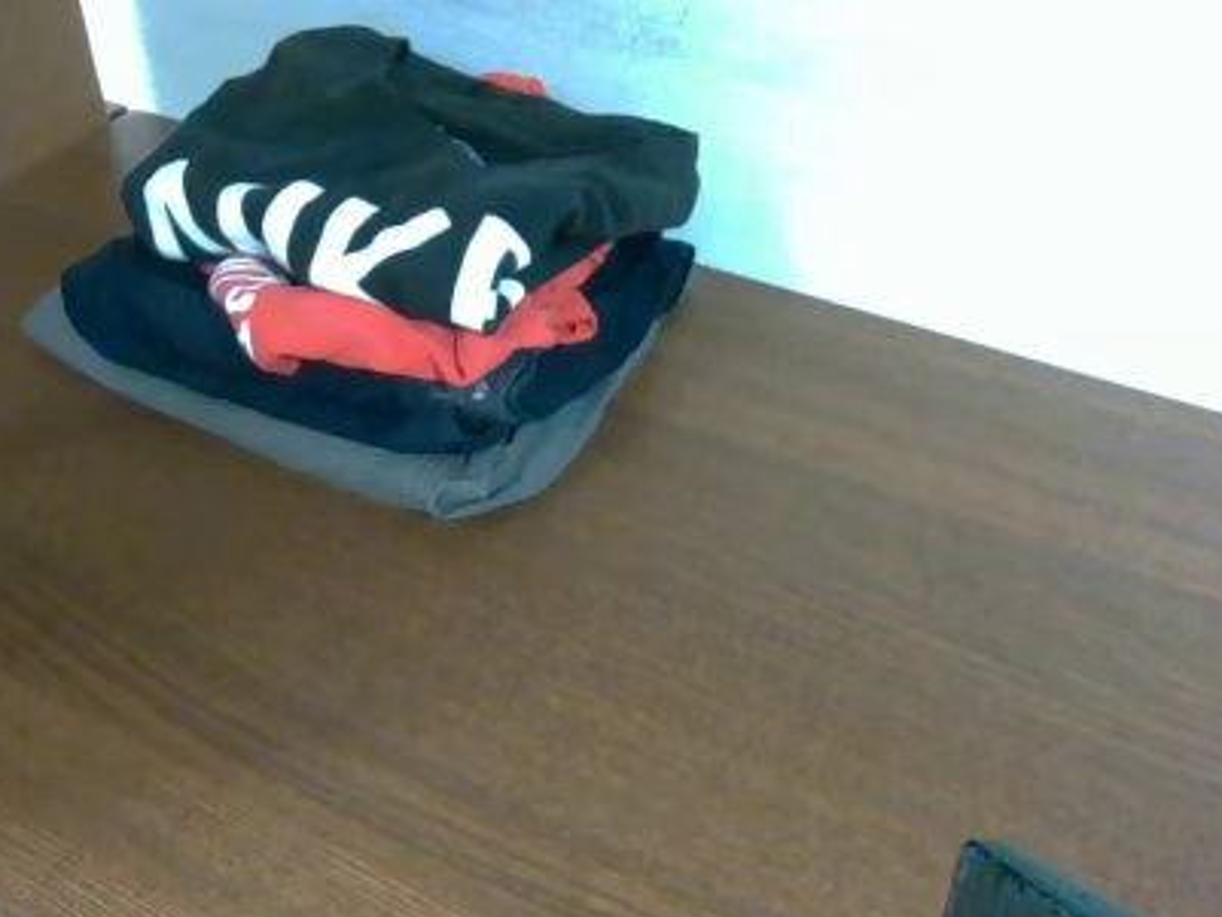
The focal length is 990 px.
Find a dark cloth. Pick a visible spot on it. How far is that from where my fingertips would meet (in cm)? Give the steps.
Where the fingertips would meet: at (465, 901), depth ~ 9.5 cm
Dark cloth: at (355, 123), depth ~ 48.5 cm
Ahead = object depth - fingertip depth = 48.5 - 9.5 = 39.0 cm
Right of the fingertips ~ -5.8 cm
Down from the fingertips ~ -24.4 cm
Total distance = sqrt(ahead**2 + right**2 + down**2) = sqrt(39.0**2 + (-5.8)**2 + (-24.4)**2) = 46.4 cm
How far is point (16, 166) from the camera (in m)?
0.676
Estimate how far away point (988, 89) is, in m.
0.478
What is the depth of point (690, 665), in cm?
40.4
